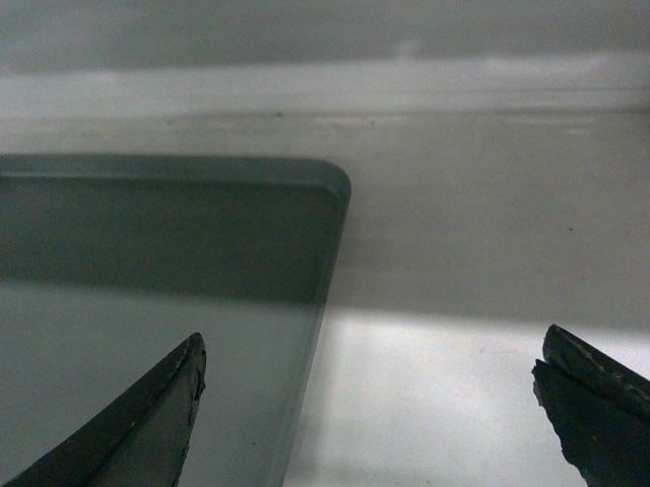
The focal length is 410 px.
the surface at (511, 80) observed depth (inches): 12.8
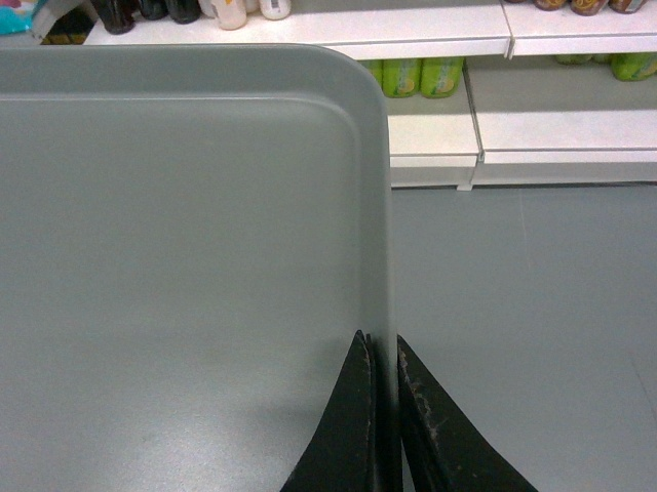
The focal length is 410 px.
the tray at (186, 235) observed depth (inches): 4.8
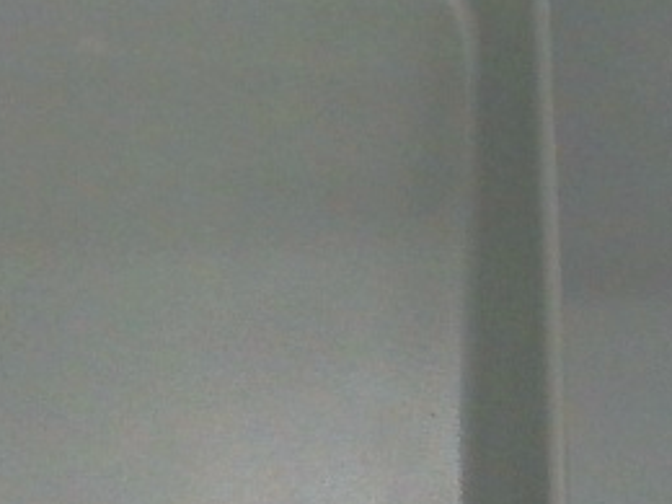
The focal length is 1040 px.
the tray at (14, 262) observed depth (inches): 5.0
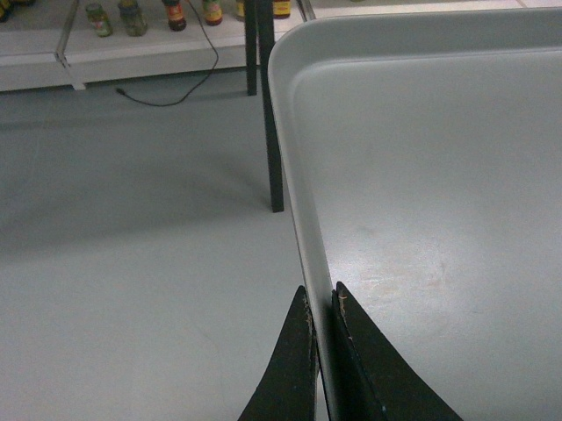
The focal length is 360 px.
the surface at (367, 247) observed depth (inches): 4.4
